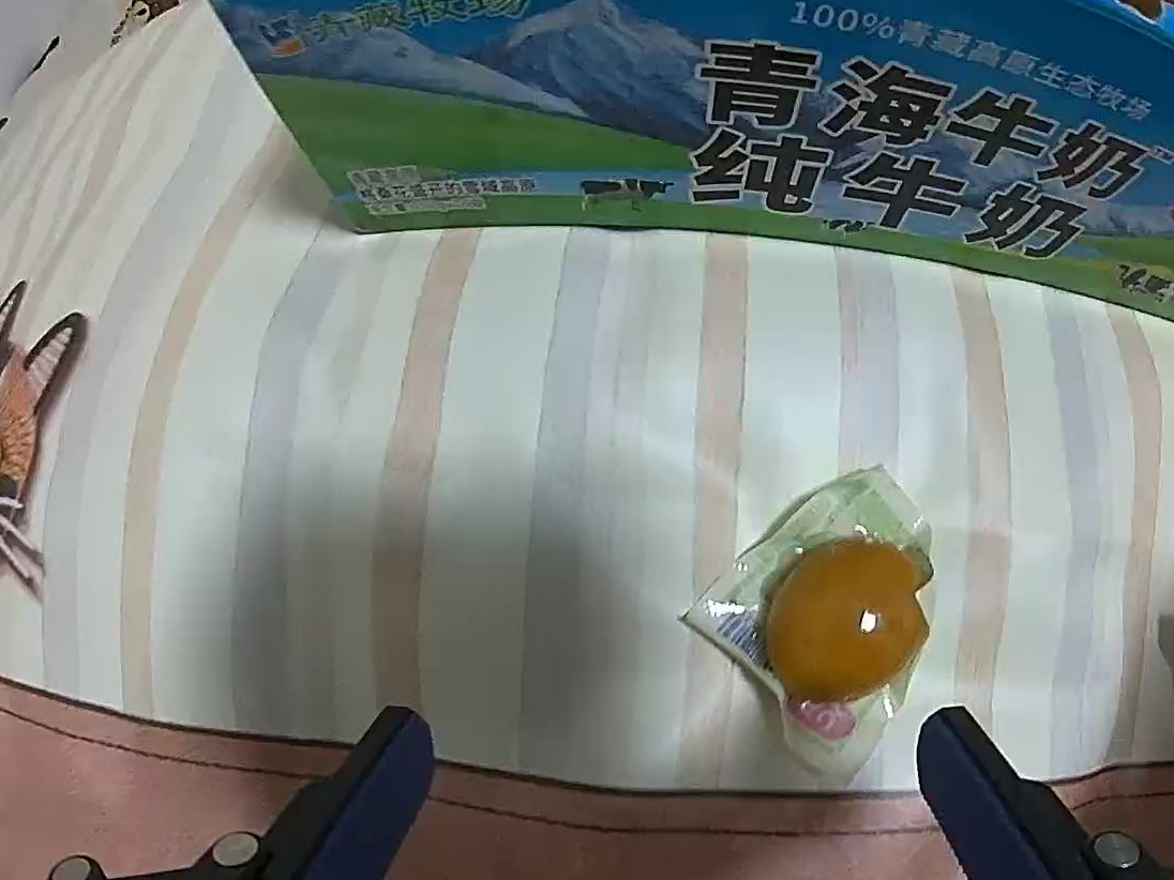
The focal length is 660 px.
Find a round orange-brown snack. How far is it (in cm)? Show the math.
Position in the image: (846, 622)
Endpoints: (843, 539), (847, 700)
Span in the image = √((847 − 843)² + (700 − 539)²) = 161 px
Real span ≈ 4.0 cm
Depth = focal length × real span / span in the image = 660 × 4.0 / 161 = 16.4 cm
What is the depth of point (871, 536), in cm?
16.5
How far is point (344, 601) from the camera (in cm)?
16.2
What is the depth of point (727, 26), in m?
0.10
